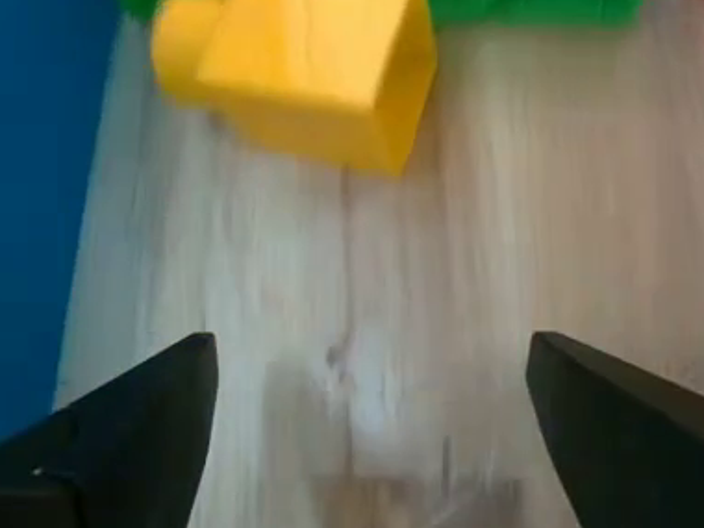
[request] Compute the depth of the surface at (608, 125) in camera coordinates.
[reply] 12 centimeters
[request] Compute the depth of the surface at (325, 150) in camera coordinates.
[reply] 13 centimeters
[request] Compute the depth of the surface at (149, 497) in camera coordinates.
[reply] 7 centimeters
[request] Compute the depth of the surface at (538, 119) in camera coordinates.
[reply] 13 centimeters
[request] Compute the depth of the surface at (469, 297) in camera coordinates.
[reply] 12 centimeters
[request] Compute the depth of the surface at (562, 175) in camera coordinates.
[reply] 12 centimeters
